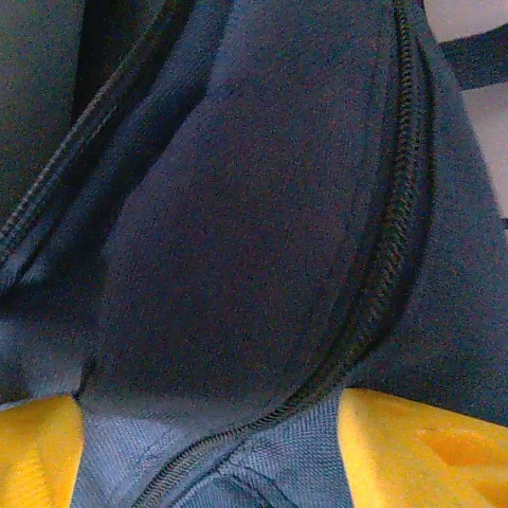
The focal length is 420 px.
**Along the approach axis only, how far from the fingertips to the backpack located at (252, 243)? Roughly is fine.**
10 mm

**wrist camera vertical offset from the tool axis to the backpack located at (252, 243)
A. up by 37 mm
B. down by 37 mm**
A

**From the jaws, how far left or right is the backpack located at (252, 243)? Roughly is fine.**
Right by 9 mm

